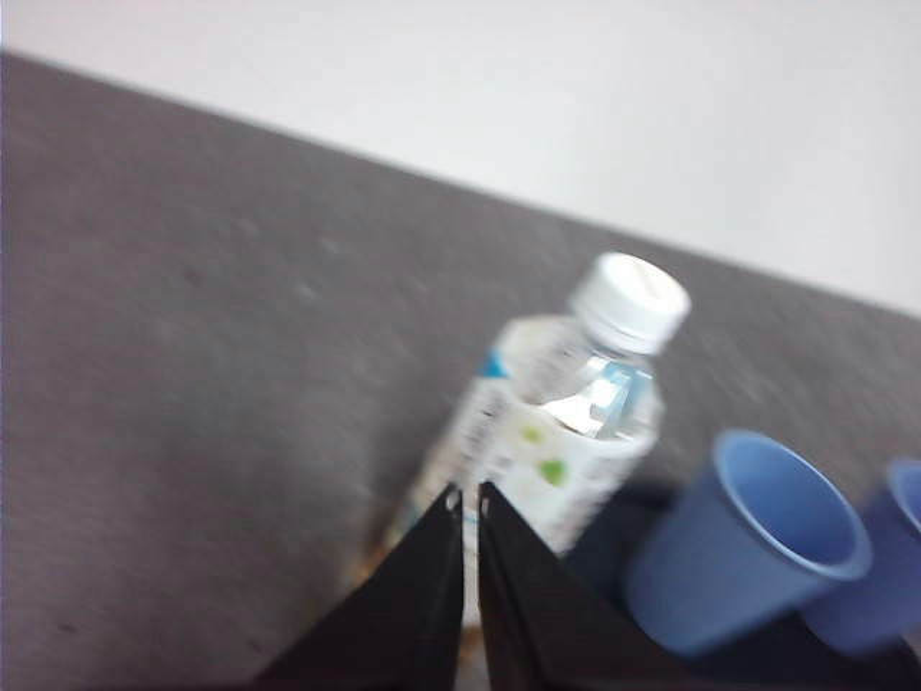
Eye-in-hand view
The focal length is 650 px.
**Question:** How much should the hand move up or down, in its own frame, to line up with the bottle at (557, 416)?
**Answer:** Move the gripper 2.0 cm down.

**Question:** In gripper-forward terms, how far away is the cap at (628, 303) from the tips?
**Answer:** That'd be 8.1 cm.

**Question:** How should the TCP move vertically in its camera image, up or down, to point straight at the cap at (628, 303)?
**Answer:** I'd say up.

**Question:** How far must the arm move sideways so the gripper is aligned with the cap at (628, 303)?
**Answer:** About 4.5 cm to the right, I think.

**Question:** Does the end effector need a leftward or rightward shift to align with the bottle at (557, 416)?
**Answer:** Easy: right.

